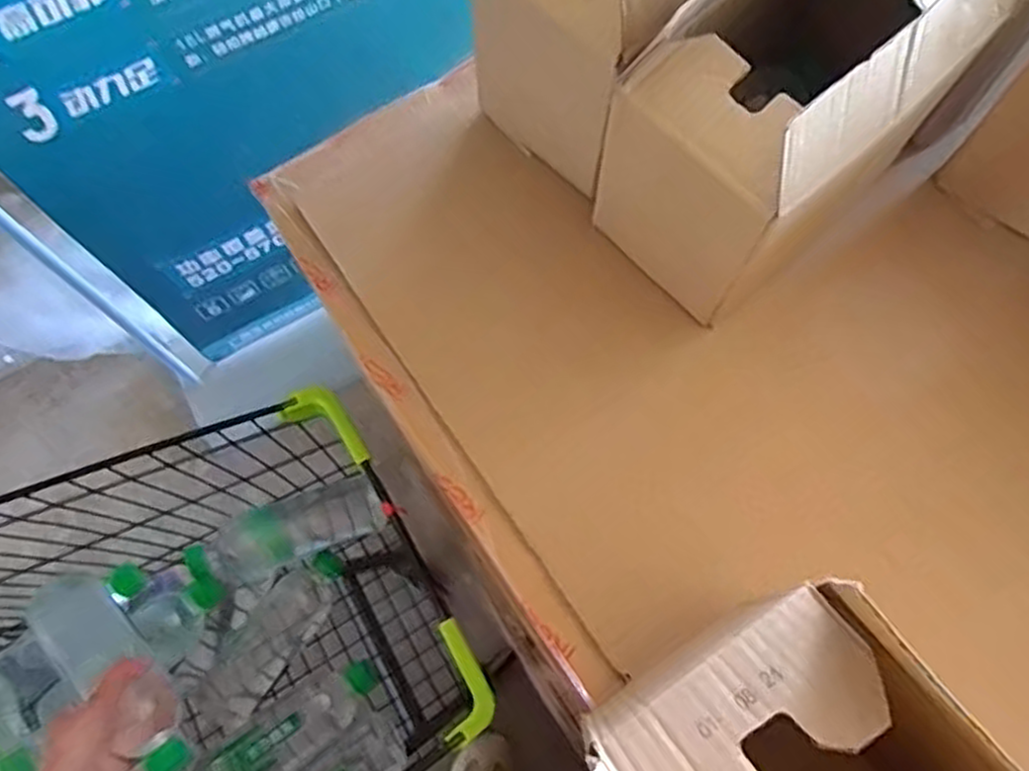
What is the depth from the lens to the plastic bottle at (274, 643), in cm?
80.2
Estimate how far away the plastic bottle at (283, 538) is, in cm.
78.6
